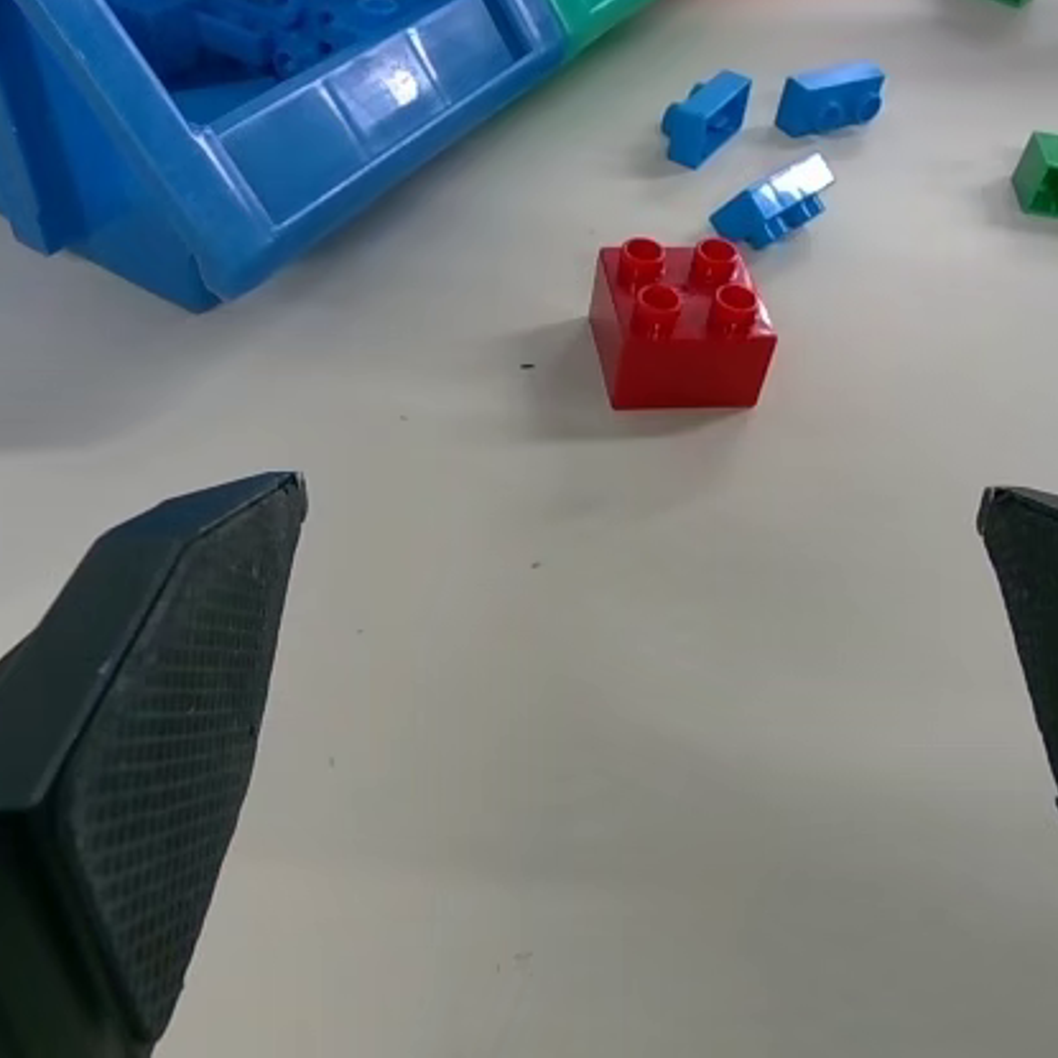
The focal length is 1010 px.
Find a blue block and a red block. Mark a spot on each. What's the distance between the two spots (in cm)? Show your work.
Blue block: pixel (824, 100), depth: about 28.7 cm
Red block: pixel (684, 332), depth: about 19.9 cm
Difference across the image: about 9.2 cm
Depth difference = 28.7 - 19.9 = 8.8 cm
Straight-line distance = sqrt(difference across the image^2 + depth difference^2) = sqrt(9.2^2 + 8.8^2) = 12.7 cm
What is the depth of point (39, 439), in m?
0.183
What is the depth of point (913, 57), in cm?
32.9
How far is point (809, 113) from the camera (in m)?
0.287
